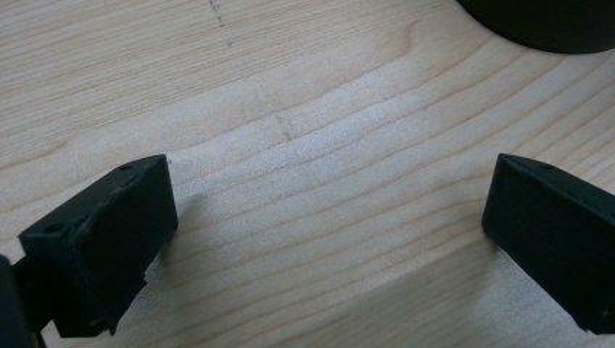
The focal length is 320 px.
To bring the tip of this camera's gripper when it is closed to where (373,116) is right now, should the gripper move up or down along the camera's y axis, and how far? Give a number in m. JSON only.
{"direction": "up", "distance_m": 0.022}

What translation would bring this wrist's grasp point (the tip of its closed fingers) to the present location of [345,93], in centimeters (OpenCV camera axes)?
(0.4, -3.1, 0.3)

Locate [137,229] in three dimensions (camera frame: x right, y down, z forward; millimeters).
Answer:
(-37, 12, 68)

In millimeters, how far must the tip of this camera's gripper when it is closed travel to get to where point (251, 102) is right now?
41

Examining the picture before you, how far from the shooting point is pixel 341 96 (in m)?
0.114

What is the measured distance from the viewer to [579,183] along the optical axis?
0.220 feet

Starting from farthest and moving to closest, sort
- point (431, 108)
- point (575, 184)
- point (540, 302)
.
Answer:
point (431, 108) > point (540, 302) > point (575, 184)

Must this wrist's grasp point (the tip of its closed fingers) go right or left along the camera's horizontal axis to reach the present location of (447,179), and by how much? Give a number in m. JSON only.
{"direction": "right", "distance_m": 0.036}

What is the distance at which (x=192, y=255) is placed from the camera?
0.305ft

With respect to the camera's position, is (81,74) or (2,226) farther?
(81,74)

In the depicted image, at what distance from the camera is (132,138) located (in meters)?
0.107

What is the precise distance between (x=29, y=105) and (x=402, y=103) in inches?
5.23

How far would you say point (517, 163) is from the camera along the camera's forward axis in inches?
2.95

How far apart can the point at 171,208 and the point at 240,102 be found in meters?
0.047

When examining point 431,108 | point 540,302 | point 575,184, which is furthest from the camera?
point 431,108

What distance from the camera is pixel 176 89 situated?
0.114 metres

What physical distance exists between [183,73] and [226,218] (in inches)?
2.32

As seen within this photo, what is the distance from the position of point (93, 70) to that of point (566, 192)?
149 millimetres

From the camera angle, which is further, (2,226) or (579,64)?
(579,64)

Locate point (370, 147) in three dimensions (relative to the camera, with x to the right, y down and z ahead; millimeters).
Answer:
(21, -9, 107)

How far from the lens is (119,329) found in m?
0.085

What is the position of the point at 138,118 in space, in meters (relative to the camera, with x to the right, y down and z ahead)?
(-0.059, -0.020, 0.110)

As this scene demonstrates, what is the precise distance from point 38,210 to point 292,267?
3.18 inches

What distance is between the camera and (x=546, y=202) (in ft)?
0.222

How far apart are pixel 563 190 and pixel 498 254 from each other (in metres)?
0.037

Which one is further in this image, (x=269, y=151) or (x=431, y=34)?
(x=431, y=34)

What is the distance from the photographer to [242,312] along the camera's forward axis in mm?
88
